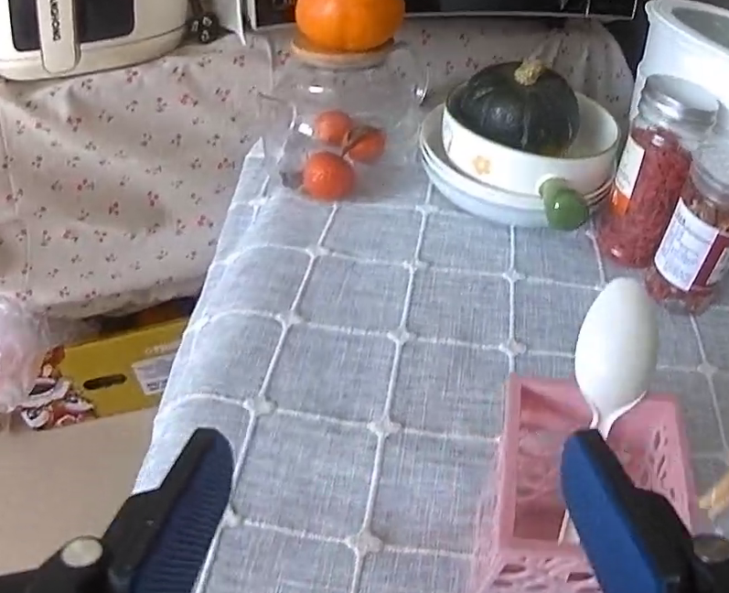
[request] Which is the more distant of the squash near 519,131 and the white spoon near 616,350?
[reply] The squash, it's more distant.
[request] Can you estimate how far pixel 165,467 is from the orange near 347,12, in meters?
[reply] Estimated: 0.315 meters.
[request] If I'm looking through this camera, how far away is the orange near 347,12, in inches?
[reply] The depth is 14.1 inches.
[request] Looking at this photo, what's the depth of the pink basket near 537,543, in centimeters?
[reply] Roughly 16.3 centimeters.
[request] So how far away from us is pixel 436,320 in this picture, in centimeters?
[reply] Maybe 36.6 centimeters.
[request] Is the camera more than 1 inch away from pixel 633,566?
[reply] Yes
